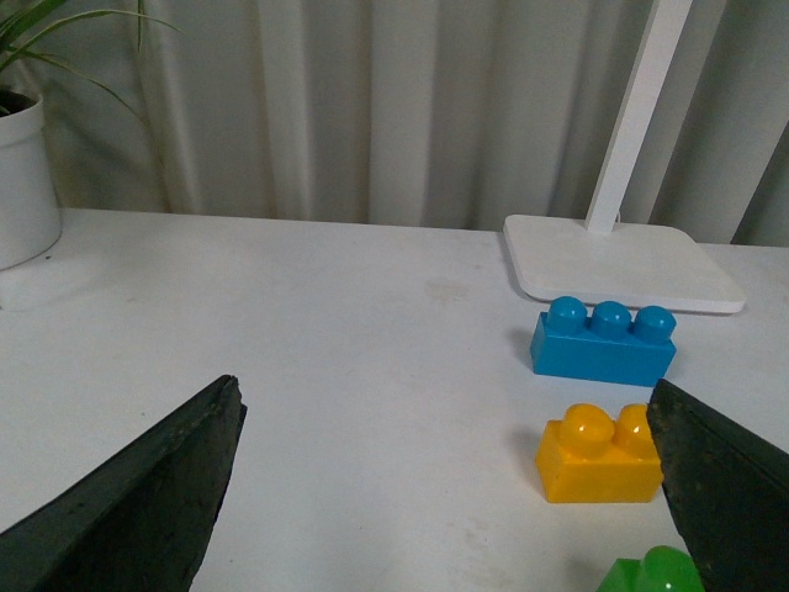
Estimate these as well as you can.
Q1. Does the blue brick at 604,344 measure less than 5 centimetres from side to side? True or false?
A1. False.

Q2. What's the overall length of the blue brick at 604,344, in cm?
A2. 10.2

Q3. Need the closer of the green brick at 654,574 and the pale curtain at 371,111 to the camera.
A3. green brick

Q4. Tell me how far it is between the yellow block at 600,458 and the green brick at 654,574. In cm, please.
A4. 7.2

